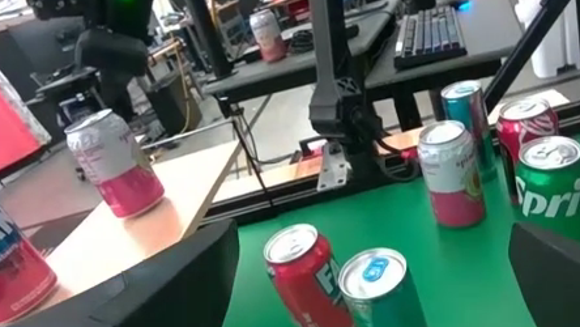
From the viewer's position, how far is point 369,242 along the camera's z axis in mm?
557

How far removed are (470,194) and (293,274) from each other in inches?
9.61

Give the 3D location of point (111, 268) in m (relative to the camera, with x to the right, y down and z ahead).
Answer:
(-0.176, 0.105, 0.441)

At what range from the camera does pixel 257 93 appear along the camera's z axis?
3.681 ft

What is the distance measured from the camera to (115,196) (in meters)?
0.52

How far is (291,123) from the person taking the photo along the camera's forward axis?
3398mm

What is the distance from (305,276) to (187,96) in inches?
174.14

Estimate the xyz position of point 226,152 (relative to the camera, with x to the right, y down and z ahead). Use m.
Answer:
(-0.090, -0.016, 0.630)

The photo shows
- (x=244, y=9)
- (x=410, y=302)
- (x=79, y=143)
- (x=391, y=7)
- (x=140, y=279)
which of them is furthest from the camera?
(x=244, y=9)

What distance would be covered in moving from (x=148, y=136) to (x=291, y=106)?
1768mm

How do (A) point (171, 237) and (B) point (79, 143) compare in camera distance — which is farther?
(B) point (79, 143)

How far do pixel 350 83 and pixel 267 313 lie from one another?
34.7 centimetres

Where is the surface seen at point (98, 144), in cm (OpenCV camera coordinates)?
(-21.2, -2.1, 49.8)

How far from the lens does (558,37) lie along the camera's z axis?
2557 mm

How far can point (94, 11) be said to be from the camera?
44.8 centimetres

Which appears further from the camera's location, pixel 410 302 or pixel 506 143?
pixel 506 143

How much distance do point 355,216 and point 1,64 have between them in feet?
18.10

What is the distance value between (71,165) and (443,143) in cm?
556.8

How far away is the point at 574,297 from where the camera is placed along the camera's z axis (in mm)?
76

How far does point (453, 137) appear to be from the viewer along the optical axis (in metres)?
0.47

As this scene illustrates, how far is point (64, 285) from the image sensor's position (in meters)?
0.44

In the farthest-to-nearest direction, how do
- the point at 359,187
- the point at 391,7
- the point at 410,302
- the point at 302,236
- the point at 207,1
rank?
the point at 391,7 → the point at 207,1 → the point at 359,187 → the point at 302,236 → the point at 410,302

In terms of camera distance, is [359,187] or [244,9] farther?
[244,9]
